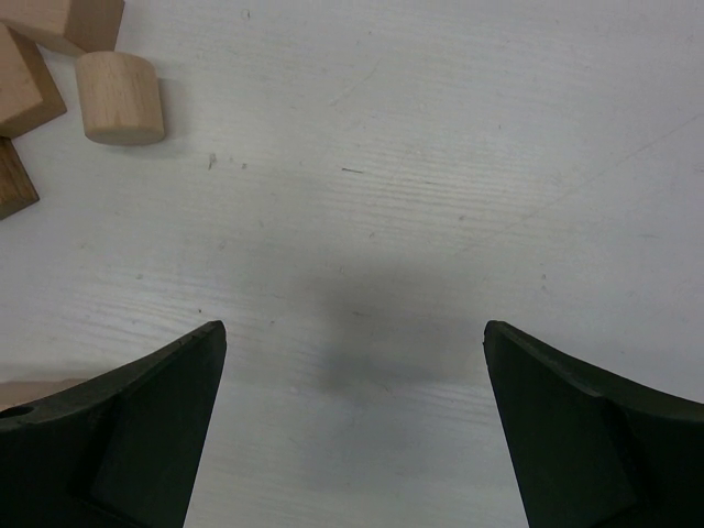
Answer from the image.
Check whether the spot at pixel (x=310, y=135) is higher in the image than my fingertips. Yes.
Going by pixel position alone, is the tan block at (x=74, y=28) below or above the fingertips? Above.
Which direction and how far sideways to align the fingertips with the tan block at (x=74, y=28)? Left: 11.1 centimetres.
